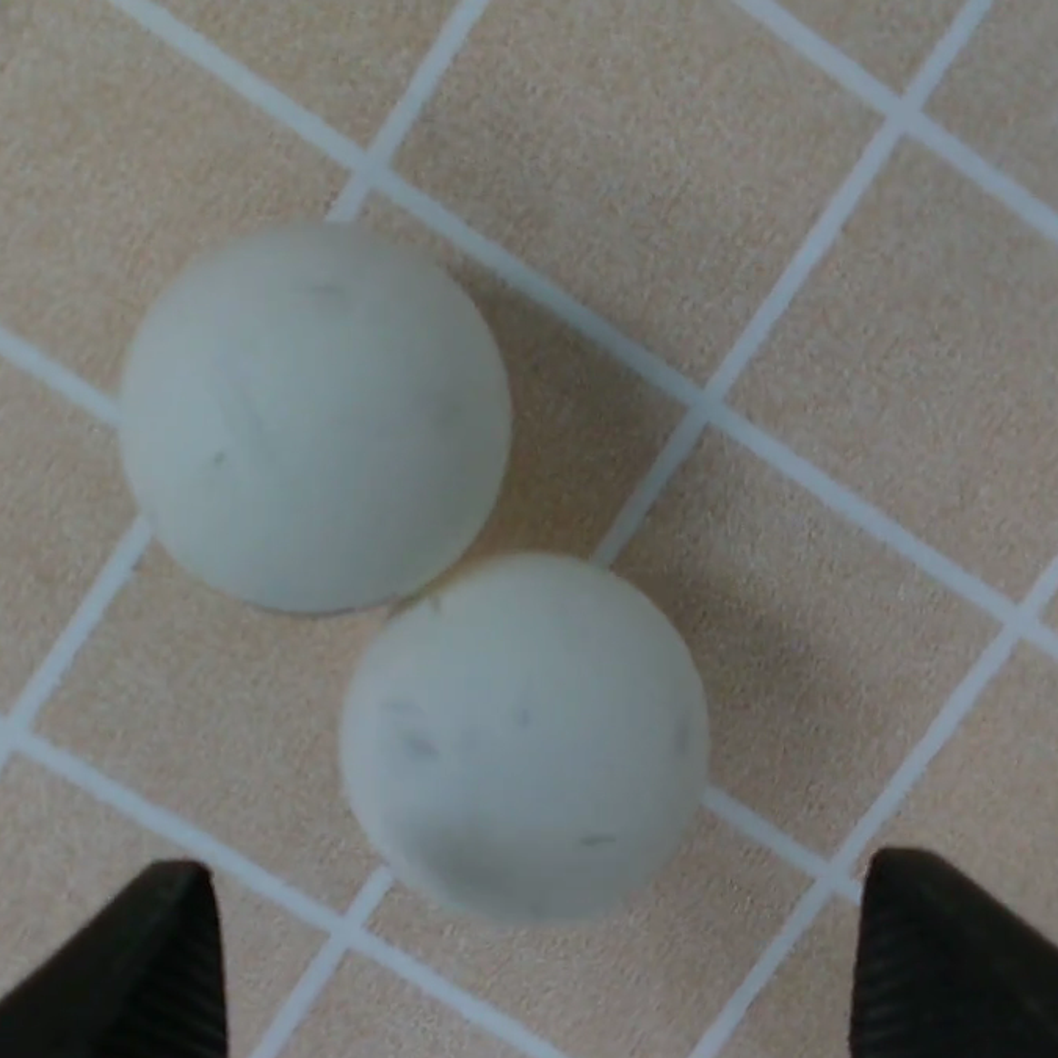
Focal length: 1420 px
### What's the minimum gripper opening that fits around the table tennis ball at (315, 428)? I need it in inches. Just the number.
1.5

